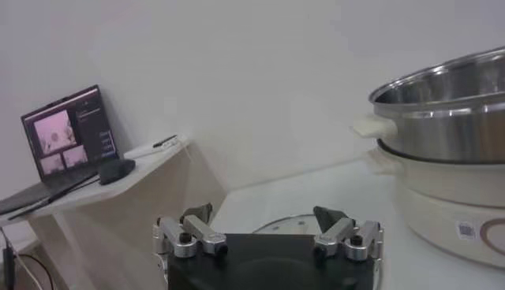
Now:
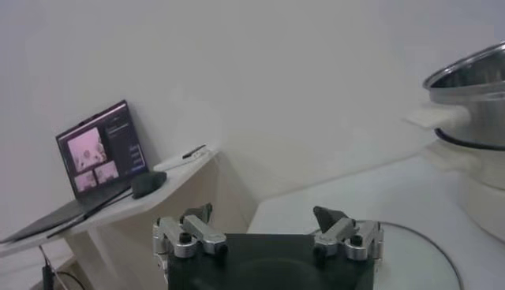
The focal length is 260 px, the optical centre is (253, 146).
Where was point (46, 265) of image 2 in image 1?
[8, 247]
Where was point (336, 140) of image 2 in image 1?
[301, 138]
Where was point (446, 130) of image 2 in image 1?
[384, 140]
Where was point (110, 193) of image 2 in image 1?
[77, 177]
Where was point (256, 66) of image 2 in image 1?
[230, 62]
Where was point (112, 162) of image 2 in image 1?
[81, 147]
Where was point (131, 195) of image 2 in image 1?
[98, 181]
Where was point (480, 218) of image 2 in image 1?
[406, 216]
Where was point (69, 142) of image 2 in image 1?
[36, 123]
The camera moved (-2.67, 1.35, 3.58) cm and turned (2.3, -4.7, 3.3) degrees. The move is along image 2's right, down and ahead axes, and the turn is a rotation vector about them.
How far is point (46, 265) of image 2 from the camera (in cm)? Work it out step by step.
In image 1: (8, 247)
Lens distortion: small
Without the rotation = (8, 247) rotated by (-2.3, 4.7, -3.3) degrees = (48, 264)
Shift in x = 48 − 46 = 2 px, too small to triangulate
Depth ≈ 85.0 cm
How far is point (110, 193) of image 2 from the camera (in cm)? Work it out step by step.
In image 1: (77, 177)
Lens distortion: small
Without the rotation = (77, 177) rotated by (-2.3, 4.7, -3.3) degrees = (108, 195)
Shift in x = 108 − 110 = -2 px, too small to triangulate
Depth ≈ 71.6 cm
